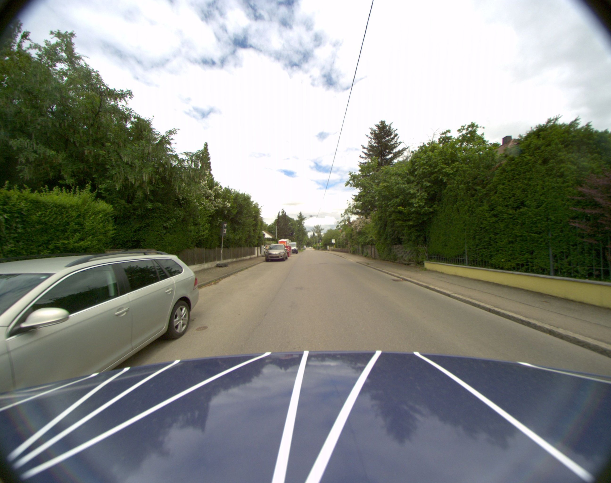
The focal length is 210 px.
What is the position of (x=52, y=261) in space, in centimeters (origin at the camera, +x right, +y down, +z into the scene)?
(-587, 40, 496)

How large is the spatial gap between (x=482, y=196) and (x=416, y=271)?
466cm

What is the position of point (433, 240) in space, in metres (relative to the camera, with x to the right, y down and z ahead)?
(6.04, -0.15, 10.26)

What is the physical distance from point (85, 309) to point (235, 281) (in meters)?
7.70

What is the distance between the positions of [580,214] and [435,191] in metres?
5.58

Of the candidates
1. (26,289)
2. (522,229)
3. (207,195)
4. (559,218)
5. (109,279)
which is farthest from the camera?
(207,195)

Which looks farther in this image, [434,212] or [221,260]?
[221,260]

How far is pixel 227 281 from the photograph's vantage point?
9.93m

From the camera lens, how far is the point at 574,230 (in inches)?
176

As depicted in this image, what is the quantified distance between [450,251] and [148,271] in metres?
10.3

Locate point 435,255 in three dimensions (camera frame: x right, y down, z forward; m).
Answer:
(6.11, 0.56, 10.21)

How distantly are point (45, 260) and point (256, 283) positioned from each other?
235 inches

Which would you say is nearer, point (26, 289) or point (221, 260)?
point (26, 289)

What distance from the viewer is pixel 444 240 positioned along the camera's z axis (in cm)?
942

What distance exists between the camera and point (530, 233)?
5.73 m

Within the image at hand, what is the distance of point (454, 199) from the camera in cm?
879

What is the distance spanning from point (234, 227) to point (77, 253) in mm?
11192

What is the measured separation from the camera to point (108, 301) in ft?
8.13

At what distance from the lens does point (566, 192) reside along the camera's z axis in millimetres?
4986

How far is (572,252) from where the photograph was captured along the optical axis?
490 centimetres

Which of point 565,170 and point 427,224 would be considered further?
point 427,224

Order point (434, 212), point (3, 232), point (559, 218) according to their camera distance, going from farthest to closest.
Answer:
1. point (434, 212)
2. point (559, 218)
3. point (3, 232)

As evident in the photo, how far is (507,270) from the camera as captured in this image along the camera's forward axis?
259 inches
